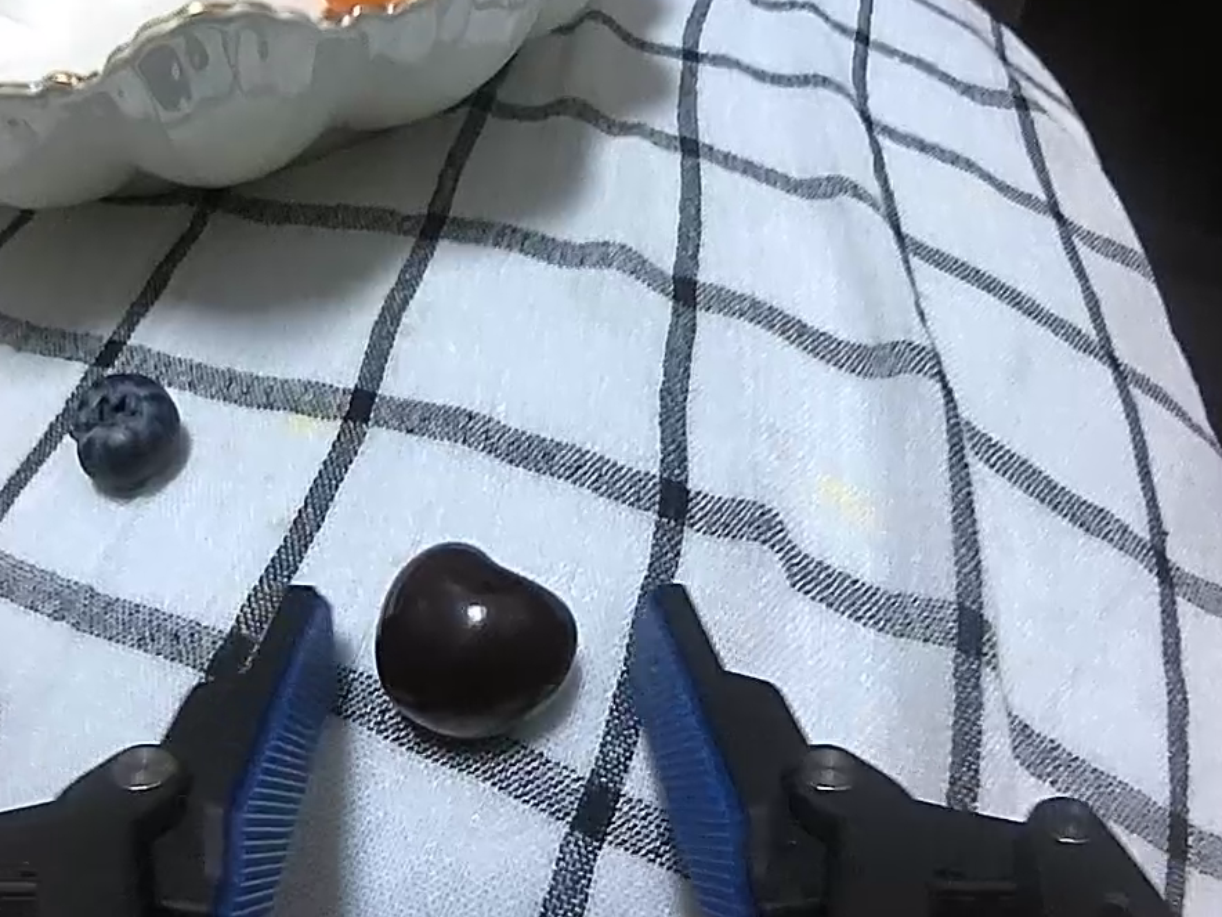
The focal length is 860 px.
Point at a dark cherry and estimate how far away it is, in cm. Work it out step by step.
Pixel: (473, 643)
Edges: (385, 601), (549, 695)
Span in the image = √((549 - 385)² + (695 - 601)²) = 189 px
Actual span ≈ 2.6 cm
Depth = focal length · actual span / span in the image = 860 · 2.6 / 189 = 11.8 cm
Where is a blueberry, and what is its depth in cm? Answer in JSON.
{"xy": [127, 437], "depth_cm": 14.4}
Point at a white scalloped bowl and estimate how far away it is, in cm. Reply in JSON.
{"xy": [36, 44], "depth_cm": 26.3}
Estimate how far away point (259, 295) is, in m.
0.183
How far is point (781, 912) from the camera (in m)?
0.061
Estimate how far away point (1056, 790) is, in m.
0.099
